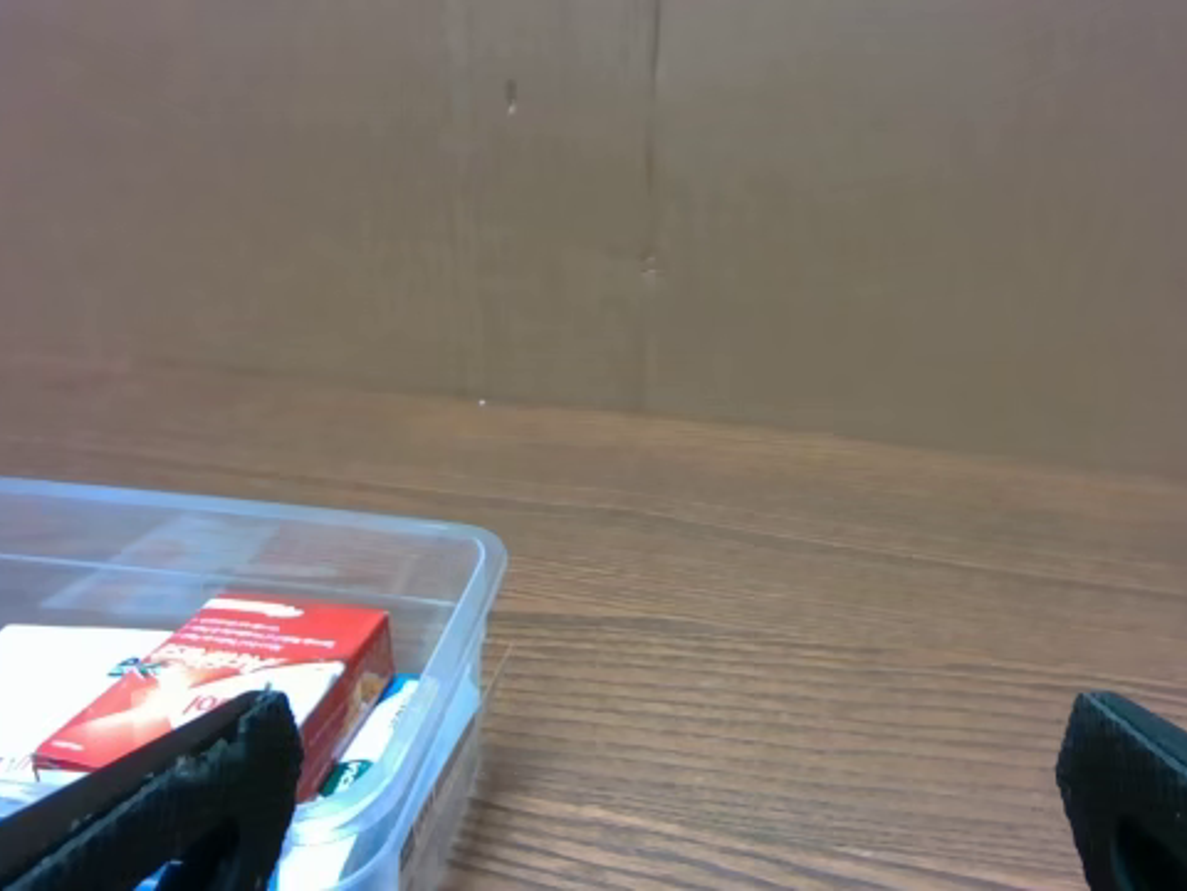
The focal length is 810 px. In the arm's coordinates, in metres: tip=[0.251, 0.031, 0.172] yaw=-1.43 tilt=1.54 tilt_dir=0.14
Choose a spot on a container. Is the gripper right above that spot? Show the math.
Container: pixel (28, 553)
Spot straight below the gripper: below the image
Offset right in the image ~ -0.246 m
Offset up in the image ~ 0.190 m
Image right, in the arm's axes = (cos(yaw), sin(yaw)) = (cos(-1.43), sin(-1.43)) = (0.140, -0.990)
Image up, in the arm's axes = (-sin(yaw), cos(yaw)) = (0.990, 0.140)
Move = offset right * image right + offset up * image up = -0.246 * (0.140, -0.990) + 0.190 * (0.990, 0.140) = (0.154, 0.270) m
Goal = tip + move = (0.251, 0.031) + (0.154, 0.270) = (0.405, 0.301) m
Length of the move = sqrt(0.154**2 + 0.270**2) = 0.311 m
Lined up (within 0.02 m)? 0.311 >= 0.02, so no
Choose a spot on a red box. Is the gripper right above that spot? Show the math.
Red box: pixel (260, 642)
Spot straight below the gripper: below the image
Offset right in the image ~ -0.136 m
Offset up in the image ~ 0.148 m
Image right, in the arm's axes = (cos(yaw), sin(yaw)) = (cos(-1.43), sin(-1.43)) = (0.140, -0.990)
Image up, in the arm's axes = (-sin(yaw), cos(yaw)) = (0.990, 0.140)
Move = offset right * image right + offset up * image up = -0.136 * (0.140, -0.990) + 0.148 * (0.990, 0.140) = (0.127, 0.155) m
Goal = tip + move = (0.251, 0.031) + (0.127, 0.155) = (0.378, 0.186) m
Length of the move = sqrt(0.127**2 + 0.155**2) = 0.200 m
Lined up (within 0.02 m)? 0.200 >= 0.02, so no
